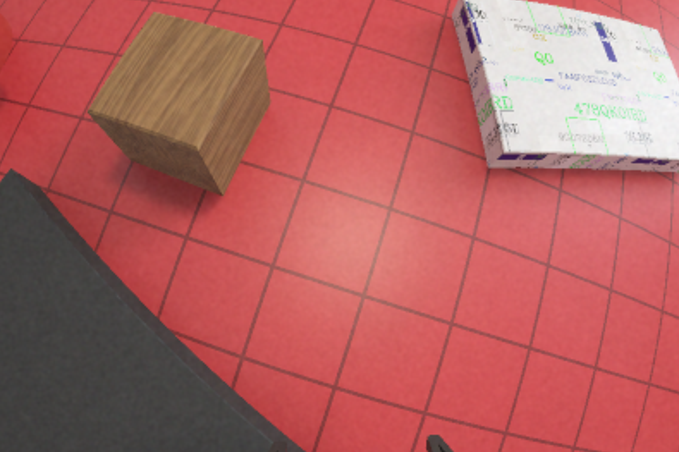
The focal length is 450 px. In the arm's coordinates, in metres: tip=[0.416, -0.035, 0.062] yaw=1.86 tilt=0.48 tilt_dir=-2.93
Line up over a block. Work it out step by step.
Block: pixel (186, 100)
Where the gripper would land: (339, 409)
Offset right in the image ≈ -0.066 m
Offset up in the image ≈ 0.135 m
Image right, in the arm's axes = (cos(yaw), sin(yaw)) = (cos(1.86), sin(1.86)) = (-0.285, 0.958)
Image up, in the arm's axes = (-sin(yaw), cos(yaw)) = (-0.958, -0.285)
Move = offset right × image right + offset up × image up = -0.066 × (-0.285, 0.958) + 0.135 × (-0.958, -0.285) = (-0.111, -0.102) m
New position = tip + move = (0.416, -0.035) + (-0.111, -0.102) = (0.305, -0.137) m
Length of the move = √((-0.111)² + (-0.102)²) = 0.151 m
Lined up to begin with (within 0.02 m)? 0.151 ≥ 0.02, so no
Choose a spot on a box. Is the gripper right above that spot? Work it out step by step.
Box: pixel (79, 427)
Where the gripper would land: (339, 409)
Offset right in the image ≈ -0.123 m
Offset up in the image ≈ -0.006 m
Image right, in the arm's axes = (cos(yaw), sin(yaw)) = (cos(1.86), sin(1.86)) = (-0.285, 0.958)
Image up, in the arm's axes = (-sin(yaw), cos(yaw)) = (-0.958, -0.285)
Move = offset right × image right + offset up × image up = -0.123 × (-0.285, 0.958) + (-0.006) × (-0.958, -0.285) = (0.041, -0.116) m
New position = tip + move = (0.416, -0.035) + (0.041, -0.116) = (0.457, -0.151) m
Length of the move = √(0.041² + (-0.116)²) = 0.123 m
Lined up (within 0.02 m)? 0.123 ≥ 0.02, so no
